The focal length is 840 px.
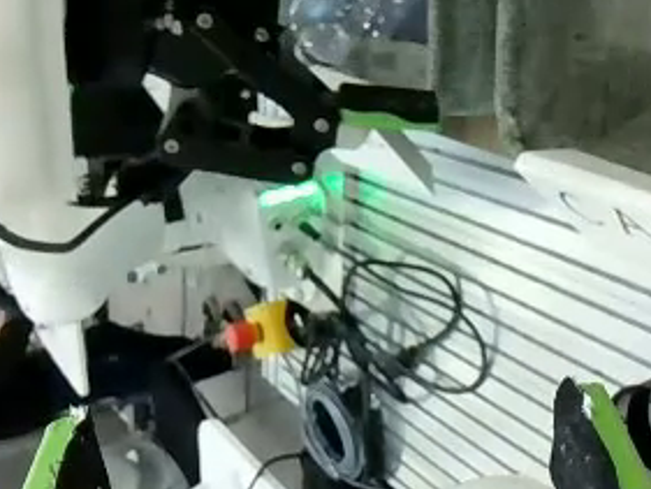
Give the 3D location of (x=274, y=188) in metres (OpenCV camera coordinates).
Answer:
(-0.059, -0.065, 0.980)

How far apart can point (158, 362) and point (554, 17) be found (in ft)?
6.85

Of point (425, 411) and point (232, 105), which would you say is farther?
point (425, 411)

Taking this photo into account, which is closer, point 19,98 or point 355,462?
point 19,98

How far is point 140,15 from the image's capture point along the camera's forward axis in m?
0.25

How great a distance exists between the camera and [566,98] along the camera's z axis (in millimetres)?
435

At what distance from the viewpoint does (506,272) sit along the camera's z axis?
0.66 metres

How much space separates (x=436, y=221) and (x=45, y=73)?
56.7cm

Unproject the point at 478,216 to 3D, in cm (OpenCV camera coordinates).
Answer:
(12.7, -2.3, 69.2)

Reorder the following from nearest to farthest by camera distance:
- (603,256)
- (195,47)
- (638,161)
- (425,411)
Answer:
(195,47) < (638,161) < (603,256) < (425,411)

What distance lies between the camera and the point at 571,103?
1.439 ft

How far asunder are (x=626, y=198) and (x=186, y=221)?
684 millimetres

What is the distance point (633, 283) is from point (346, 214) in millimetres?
417

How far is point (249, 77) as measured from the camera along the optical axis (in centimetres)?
28.0

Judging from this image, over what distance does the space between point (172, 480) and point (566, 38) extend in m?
2.33

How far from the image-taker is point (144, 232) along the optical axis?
0.93 metres

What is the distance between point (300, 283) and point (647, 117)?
0.66m

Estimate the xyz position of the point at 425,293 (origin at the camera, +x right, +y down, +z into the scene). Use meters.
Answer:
(0.095, 0.047, 0.798)

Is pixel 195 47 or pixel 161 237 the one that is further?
pixel 161 237

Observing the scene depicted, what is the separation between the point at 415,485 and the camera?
2.987ft

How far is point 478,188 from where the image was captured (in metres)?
0.68

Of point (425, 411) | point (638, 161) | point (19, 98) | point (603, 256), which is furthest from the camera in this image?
point (425, 411)

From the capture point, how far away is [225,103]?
0.938 feet
